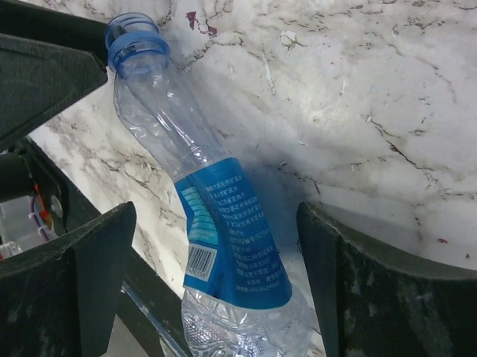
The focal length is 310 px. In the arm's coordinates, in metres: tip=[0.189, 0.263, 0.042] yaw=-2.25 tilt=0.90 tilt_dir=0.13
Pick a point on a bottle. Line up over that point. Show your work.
Bottle: pixel (243, 310)
Spot straight below the gripper: (215, 210)
Gap right in the picture ≈ 0.023 m
Gap up in the picture ≈ -0.041 m
Picture right, in the arm's axes = (cos(yaw), sin(yaw)) = (cos(-2.25), sin(-2.25)) = (-0.628, -0.778)
Picture up, in the arm's axes = (-sin(yaw), cos(yaw)) = (0.778, -0.628)
Move = gap right × picture right + gap up × picture up = 0.023 × (-0.628, -0.778) + (-0.041) × (0.778, -0.628) = (-0.046, 0.008) m
Goal = tip + move = (0.189, 0.263) + (-0.046, 0.008) = (0.143, 0.271) m
Length of the move = √((-0.046)² + 0.008²) = 0.047 m
Lined up to begin with (within 0.02 m)? 0.047 ≥ 0.02, so no
